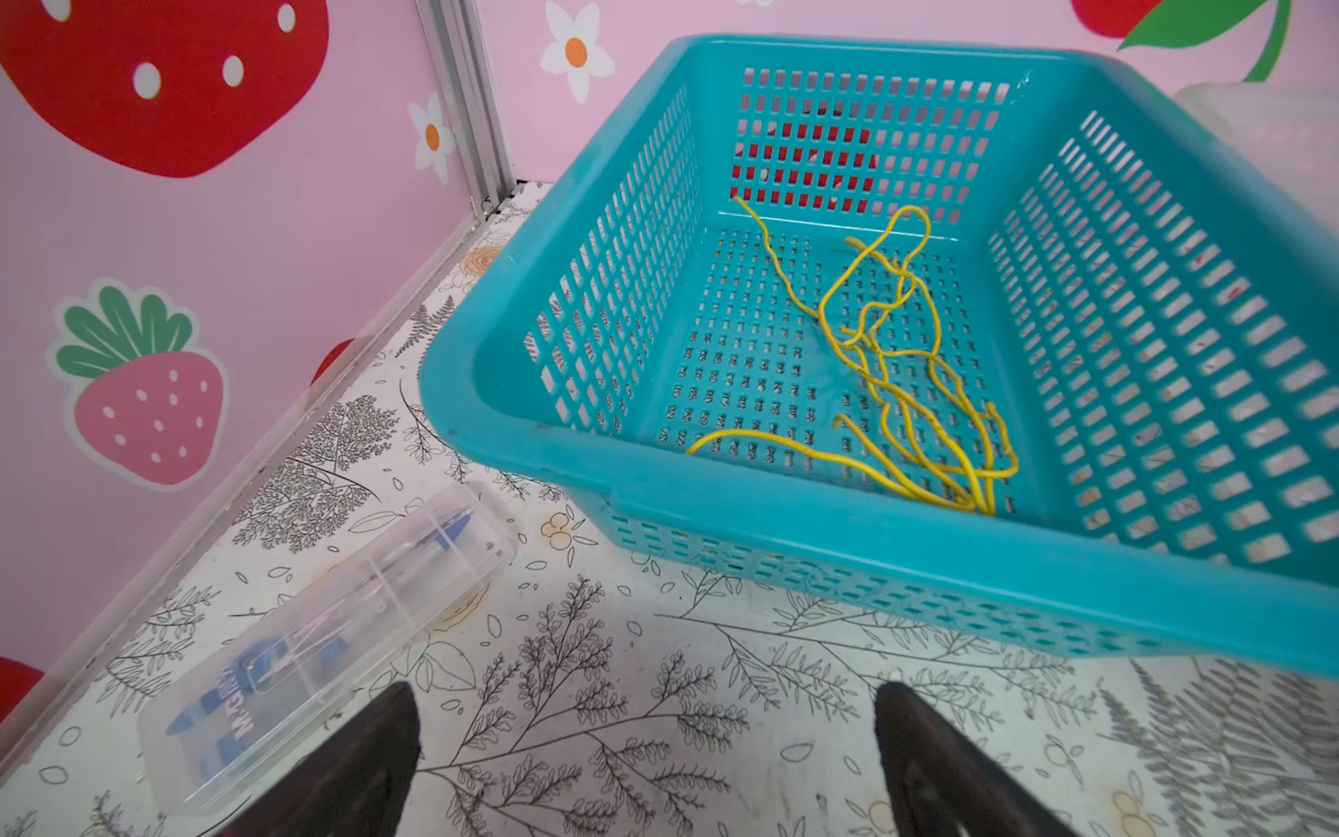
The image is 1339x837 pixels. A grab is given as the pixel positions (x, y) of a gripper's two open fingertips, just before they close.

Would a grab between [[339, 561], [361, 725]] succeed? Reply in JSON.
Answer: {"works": true}

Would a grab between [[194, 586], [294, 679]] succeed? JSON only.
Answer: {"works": false, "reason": "finger_hits_object"}

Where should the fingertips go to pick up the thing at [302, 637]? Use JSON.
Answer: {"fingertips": [[322, 571], [377, 714]]}

